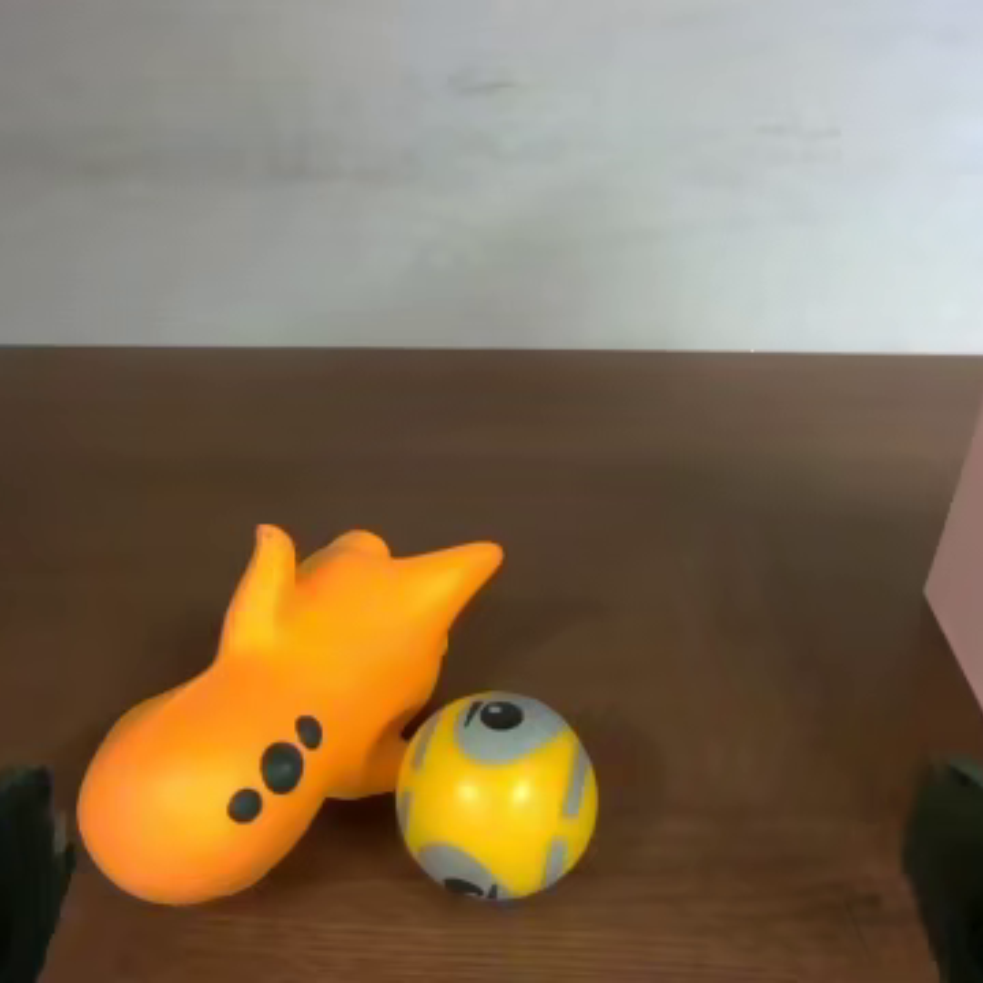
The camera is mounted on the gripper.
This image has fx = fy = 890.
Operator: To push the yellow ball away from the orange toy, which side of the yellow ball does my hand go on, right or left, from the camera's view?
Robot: left
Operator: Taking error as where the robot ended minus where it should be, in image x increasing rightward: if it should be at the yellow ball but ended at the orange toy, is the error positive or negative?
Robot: negative
